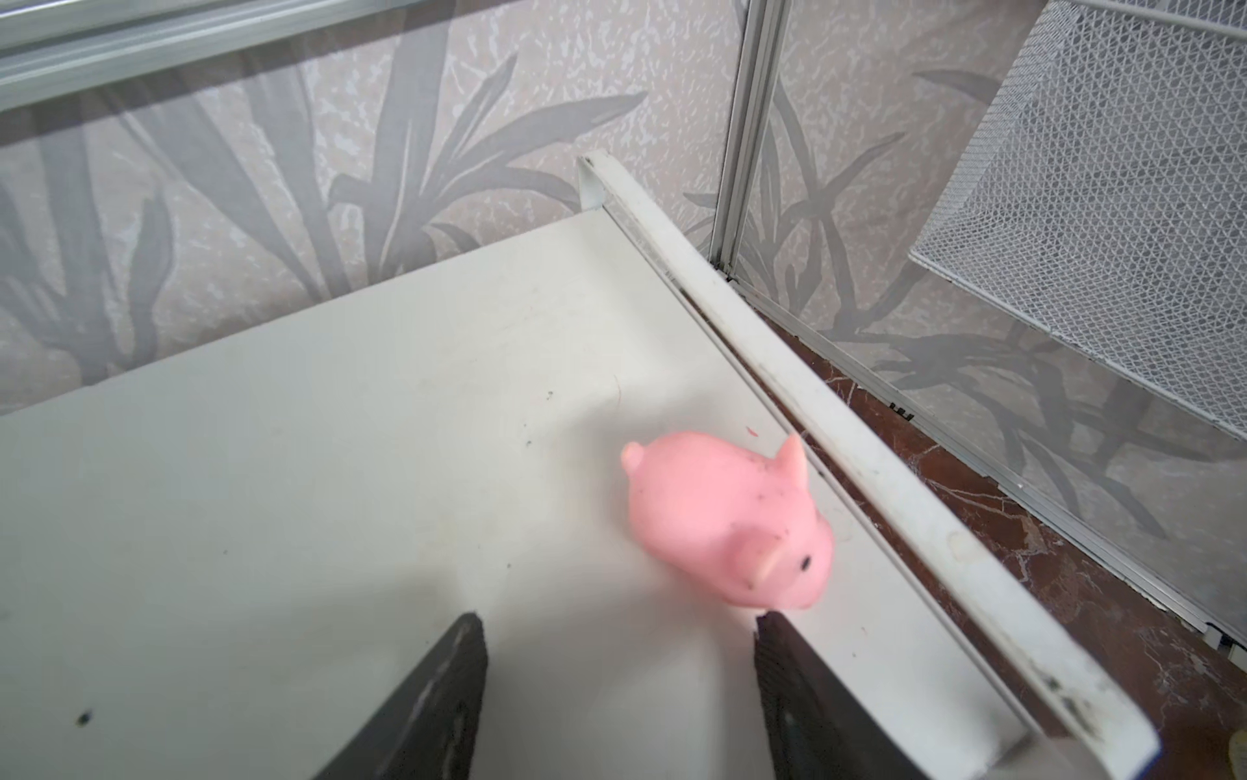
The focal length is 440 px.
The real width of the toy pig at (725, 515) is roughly 4.2 centimetres.
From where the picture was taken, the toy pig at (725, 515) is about 8.9 centimetres away.
